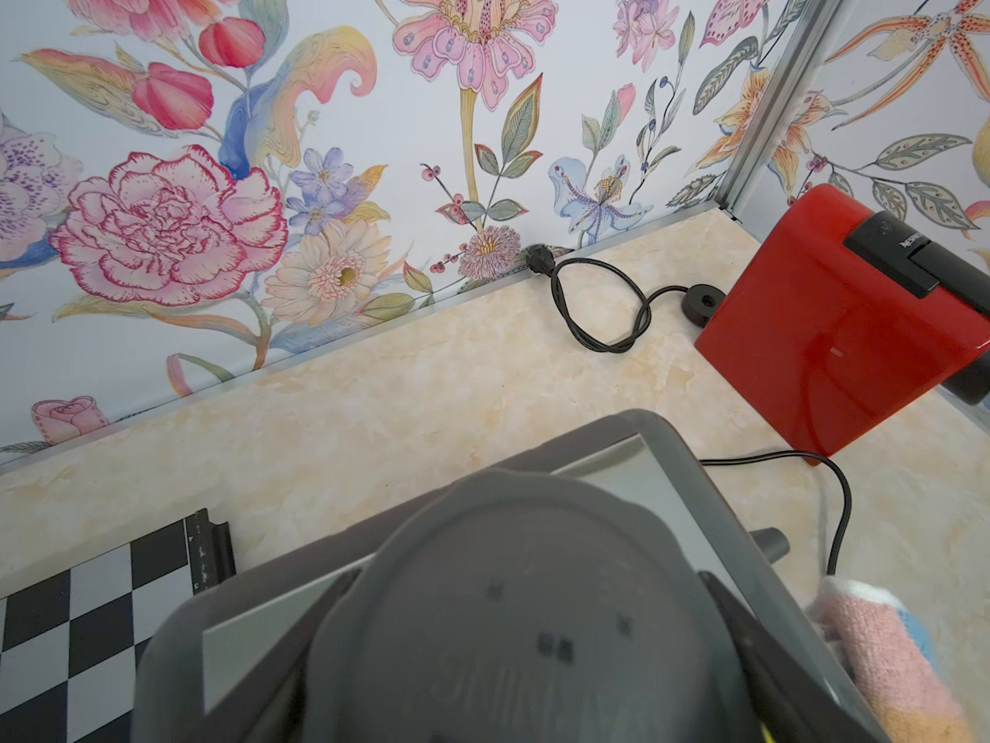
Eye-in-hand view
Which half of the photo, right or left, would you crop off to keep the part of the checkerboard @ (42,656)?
right
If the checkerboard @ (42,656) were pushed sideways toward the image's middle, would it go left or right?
right
